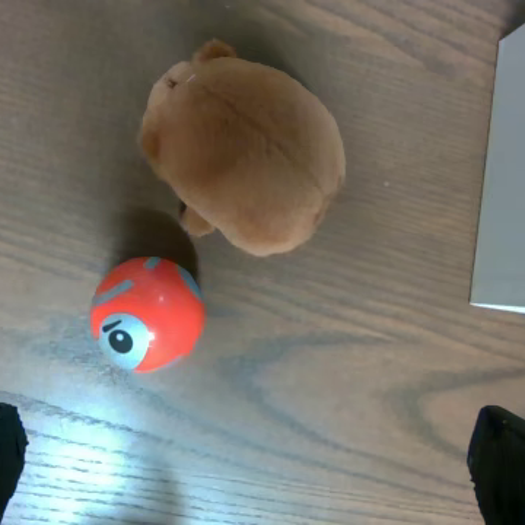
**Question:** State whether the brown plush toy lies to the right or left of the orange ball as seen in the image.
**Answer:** right

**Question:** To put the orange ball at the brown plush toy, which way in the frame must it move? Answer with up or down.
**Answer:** up

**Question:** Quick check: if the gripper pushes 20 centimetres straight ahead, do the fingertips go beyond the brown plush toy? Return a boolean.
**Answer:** true

